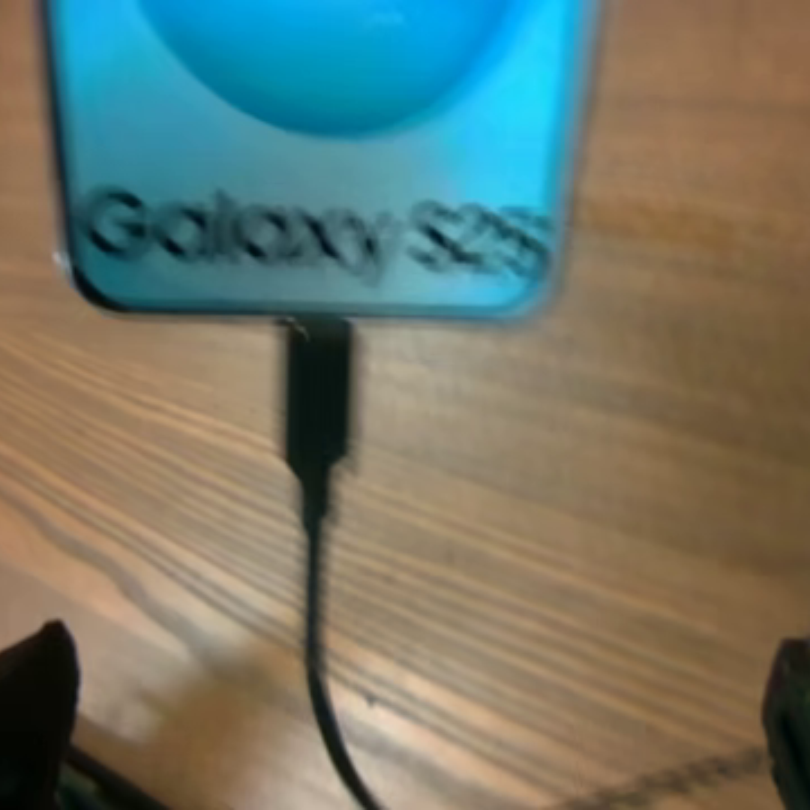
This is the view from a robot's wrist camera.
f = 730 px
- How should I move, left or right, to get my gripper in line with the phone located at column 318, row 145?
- Left.
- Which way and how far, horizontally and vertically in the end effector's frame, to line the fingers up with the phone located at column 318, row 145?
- 1.4 cm to the left, 6.2 cm up.
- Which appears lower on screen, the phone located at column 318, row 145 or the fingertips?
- The fingertips.
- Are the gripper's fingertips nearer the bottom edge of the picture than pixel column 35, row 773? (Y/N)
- N.
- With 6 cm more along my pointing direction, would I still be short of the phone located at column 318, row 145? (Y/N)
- N.
